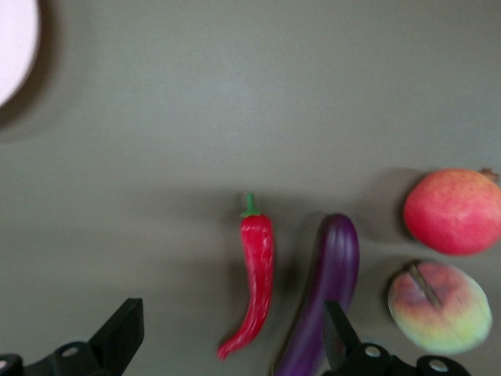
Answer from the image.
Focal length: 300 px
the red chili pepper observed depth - 28 cm
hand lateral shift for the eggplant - Right 8 cm
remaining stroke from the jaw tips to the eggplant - 11 cm
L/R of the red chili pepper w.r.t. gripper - Right
